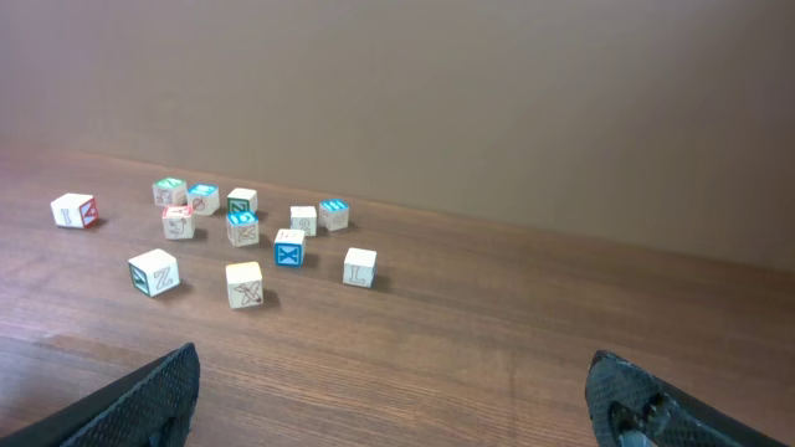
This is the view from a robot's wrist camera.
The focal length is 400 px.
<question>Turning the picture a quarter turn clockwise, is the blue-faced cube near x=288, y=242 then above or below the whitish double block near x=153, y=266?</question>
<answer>Below</answer>
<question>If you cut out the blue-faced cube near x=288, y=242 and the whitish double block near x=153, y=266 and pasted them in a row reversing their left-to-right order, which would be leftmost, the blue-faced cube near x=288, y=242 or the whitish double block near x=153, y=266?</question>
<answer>The blue-faced cube</answer>
